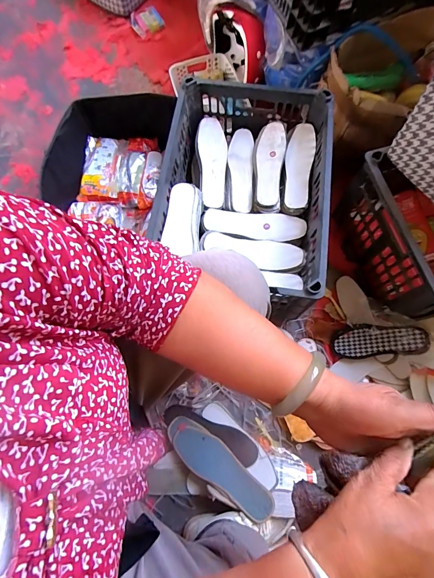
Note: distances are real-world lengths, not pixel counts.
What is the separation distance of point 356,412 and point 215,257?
21.7 centimetres

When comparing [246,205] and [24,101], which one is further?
[24,101]

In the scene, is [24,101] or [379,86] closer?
[379,86]

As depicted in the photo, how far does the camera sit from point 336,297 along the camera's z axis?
33.68 inches

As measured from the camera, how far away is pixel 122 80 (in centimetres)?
112.9

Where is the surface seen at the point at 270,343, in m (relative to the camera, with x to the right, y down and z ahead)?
(0.051, 0.051, 0.299)

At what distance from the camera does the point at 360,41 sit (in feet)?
2.485

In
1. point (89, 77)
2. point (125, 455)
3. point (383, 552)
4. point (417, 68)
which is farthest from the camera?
point (89, 77)

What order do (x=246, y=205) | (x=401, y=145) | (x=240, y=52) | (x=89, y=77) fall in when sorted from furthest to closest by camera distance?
1. (x=89, y=77)
2. (x=240, y=52)
3. (x=246, y=205)
4. (x=401, y=145)

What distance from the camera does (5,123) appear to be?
3.650 ft

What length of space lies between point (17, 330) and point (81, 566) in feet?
0.567

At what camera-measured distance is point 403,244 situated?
626 millimetres

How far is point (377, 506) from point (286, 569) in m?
0.082

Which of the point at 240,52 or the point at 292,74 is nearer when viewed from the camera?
the point at 292,74

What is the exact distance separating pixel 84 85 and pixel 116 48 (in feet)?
0.684

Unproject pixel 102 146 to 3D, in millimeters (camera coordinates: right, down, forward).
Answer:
(-344, -429, 953)

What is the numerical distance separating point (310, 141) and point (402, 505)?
0.751 meters

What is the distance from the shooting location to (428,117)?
0.528 meters

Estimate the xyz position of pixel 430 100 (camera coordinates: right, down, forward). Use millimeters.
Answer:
(345, -304, 511)

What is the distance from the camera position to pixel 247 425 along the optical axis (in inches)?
29.90

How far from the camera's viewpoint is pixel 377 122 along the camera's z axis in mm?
735

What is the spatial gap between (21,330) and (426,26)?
1.097 meters

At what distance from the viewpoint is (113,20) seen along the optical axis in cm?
121.4
